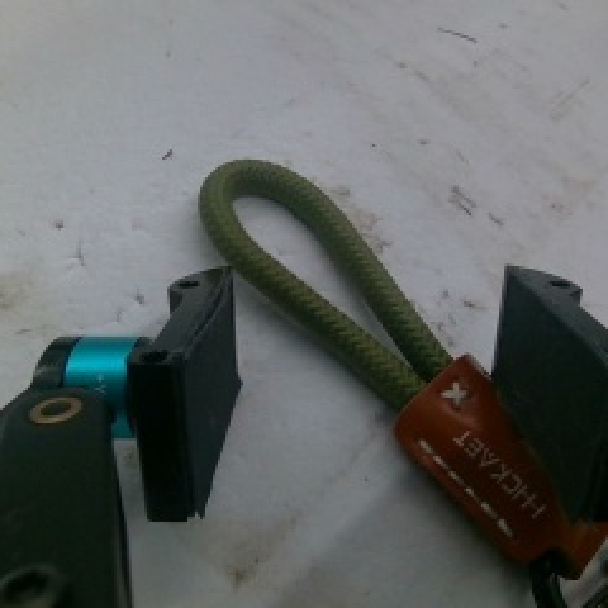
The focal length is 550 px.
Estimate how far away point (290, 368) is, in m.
0.110
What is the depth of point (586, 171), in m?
0.155
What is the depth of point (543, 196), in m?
0.147
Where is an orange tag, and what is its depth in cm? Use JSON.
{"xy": [492, 475], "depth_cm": 9.6}
